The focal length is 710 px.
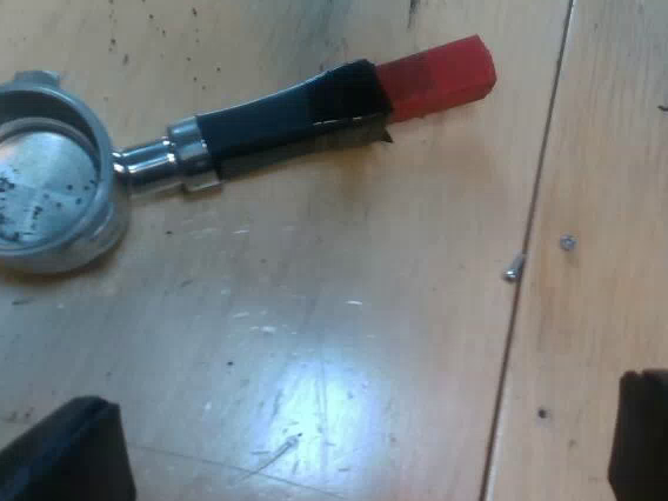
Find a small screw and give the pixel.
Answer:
(513, 266)

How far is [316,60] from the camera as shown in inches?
12.01

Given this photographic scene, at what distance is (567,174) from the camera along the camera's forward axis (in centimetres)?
30.2

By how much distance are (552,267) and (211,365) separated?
0.140m

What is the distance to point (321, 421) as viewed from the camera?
255 millimetres

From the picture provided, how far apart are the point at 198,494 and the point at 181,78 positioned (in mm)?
162

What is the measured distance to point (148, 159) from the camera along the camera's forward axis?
261 mm

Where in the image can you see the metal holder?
(34, 187)

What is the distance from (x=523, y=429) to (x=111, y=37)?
22.4 centimetres

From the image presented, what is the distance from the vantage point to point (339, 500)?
0.247 metres

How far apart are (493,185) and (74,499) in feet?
0.758

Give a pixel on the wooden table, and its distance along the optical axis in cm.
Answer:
[346, 365], 26.3 cm

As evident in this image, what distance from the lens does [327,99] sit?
0.889 feet

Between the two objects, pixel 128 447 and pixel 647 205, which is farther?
pixel 647 205

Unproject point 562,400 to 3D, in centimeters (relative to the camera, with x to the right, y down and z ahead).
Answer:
(8.7, 5.7, 27.0)

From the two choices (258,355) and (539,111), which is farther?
(539,111)

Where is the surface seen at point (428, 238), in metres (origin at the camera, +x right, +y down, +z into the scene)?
(0.038, -0.005, 0.285)

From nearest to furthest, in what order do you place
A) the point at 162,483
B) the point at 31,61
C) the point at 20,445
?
the point at 20,445
the point at 162,483
the point at 31,61

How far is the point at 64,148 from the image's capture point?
0.269 m

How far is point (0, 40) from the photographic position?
28.8 centimetres
